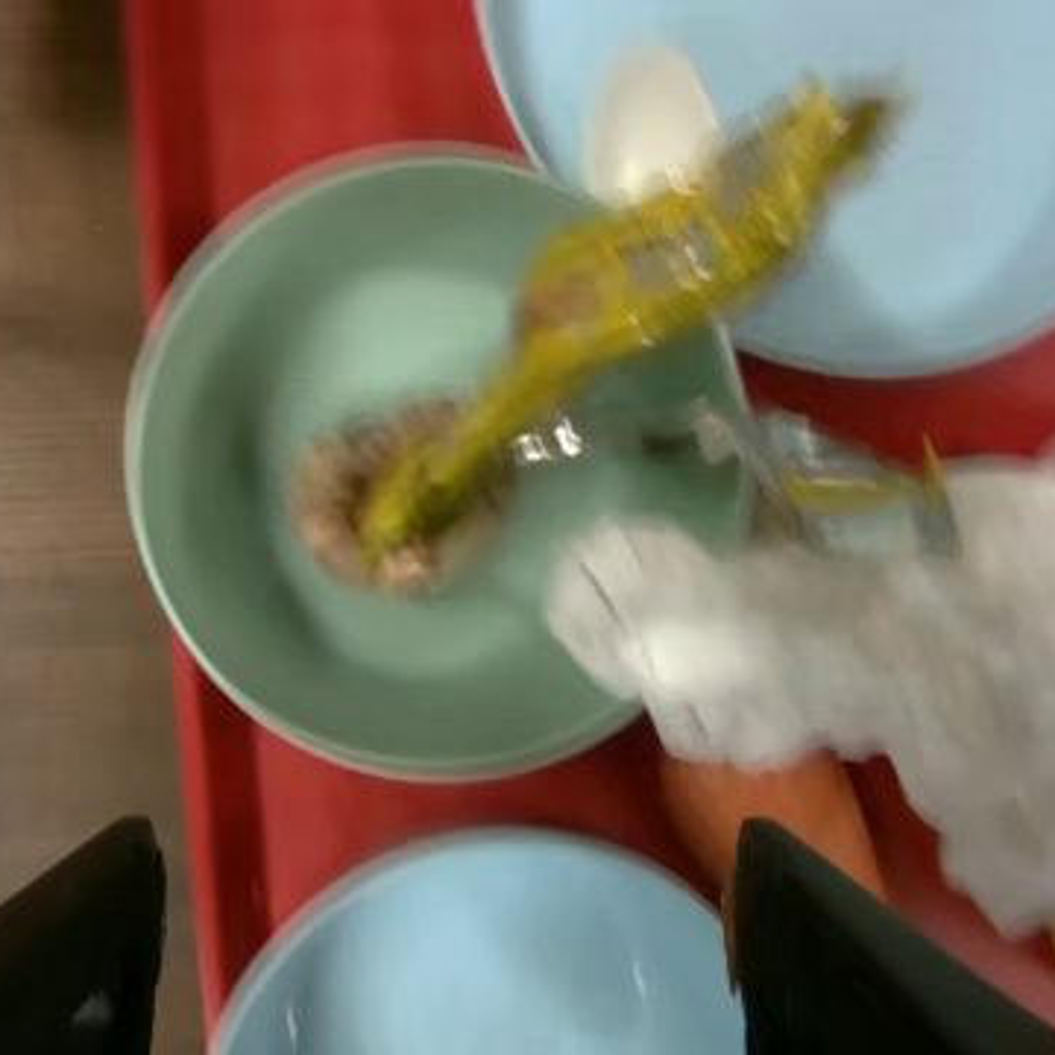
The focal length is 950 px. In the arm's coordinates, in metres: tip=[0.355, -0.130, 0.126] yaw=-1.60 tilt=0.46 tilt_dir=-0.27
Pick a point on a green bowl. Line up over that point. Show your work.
Green bowl: at (341, 306)
Going straight down, the gripper lands at: (389, 675)
Offset right in the picture ≈ -0.011 m
Offset up in the picture ≈ 0.082 m
Picture right, in the arm's axes = (cos(yaw), sin(yaw)) = (cos(-1.60), sin(-1.60)) = (-0.029, -1.000)
Picture up, in the arm's axes = (-sin(yaw), cos(yaw)) = (1.000, -0.029)
Move = offset right × picture right + offset up × picture up = -0.011 × (-0.029, -1.000) + 0.082 × (1.000, -0.029) = (0.082, 0.009) m
Target = tip + move = (0.355, -0.130) + (0.082, 0.009) = (0.437, -0.121) m
Distance to move = √(0.082² + 0.009²) = 0.082 m
Already lined up (within 0.02 m)? 0.082 ≥ 0.02, so no
